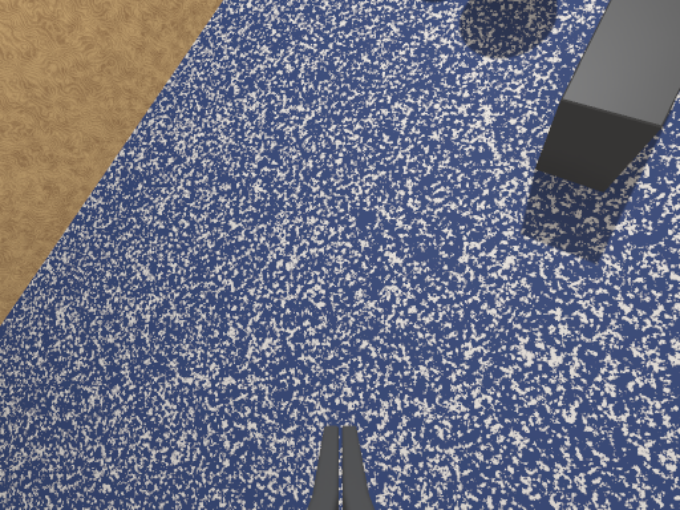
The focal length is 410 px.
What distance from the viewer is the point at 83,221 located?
1.406ft

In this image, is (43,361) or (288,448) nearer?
(288,448)

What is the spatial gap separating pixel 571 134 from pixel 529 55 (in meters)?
0.119

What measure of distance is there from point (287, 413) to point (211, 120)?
0.927 ft

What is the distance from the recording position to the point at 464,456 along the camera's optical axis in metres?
0.279

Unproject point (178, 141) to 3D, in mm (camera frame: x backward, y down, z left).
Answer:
(-410, -114, 162)

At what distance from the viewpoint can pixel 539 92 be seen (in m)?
0.311

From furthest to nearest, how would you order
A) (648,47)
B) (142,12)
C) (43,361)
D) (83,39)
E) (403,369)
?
(142,12) → (83,39) → (43,361) → (403,369) → (648,47)

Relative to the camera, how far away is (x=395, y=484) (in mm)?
289

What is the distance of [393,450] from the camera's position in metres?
0.293

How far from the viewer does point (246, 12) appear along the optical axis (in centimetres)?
41.6

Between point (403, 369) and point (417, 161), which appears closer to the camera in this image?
point (403, 369)

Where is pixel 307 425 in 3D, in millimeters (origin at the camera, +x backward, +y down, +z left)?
(-316, 132, 25)

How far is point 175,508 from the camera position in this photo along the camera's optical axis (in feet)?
1.100

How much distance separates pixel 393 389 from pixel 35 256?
54.6 centimetres

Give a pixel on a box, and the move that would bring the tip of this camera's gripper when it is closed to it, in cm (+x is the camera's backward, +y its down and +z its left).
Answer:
[616,93], offset (-8.9, -13.4, -13.9)

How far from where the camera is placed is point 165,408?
0.356 metres

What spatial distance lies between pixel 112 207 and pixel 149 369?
17.2cm
